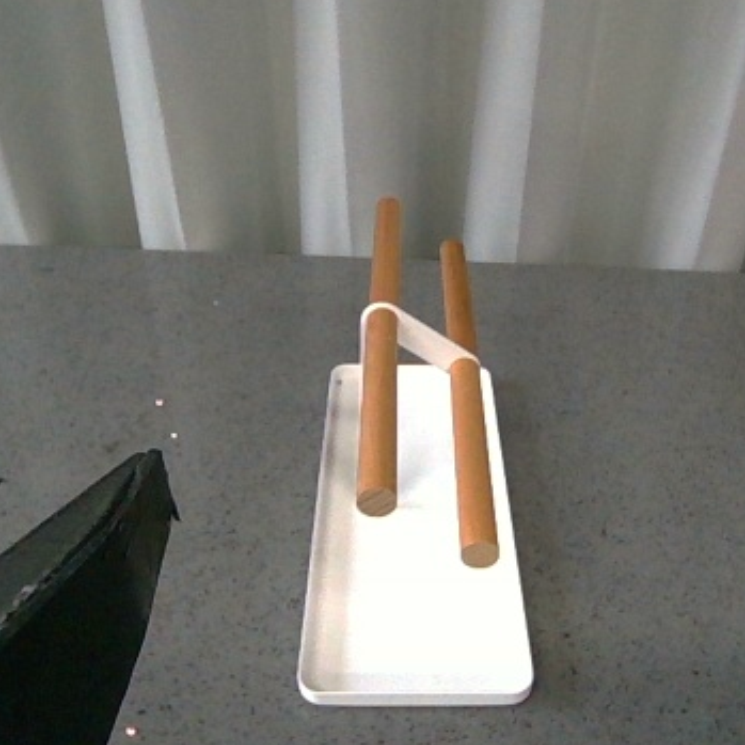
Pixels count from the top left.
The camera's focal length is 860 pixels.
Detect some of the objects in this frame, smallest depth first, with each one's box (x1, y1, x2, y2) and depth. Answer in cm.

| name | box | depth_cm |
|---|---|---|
| brown wooden rod | [356, 196, 401, 517] | 30.4 |
| brown wooden rod | [440, 239, 500, 568] | 31.4 |
| white rectangular tray | [299, 365, 534, 707] | 41.8 |

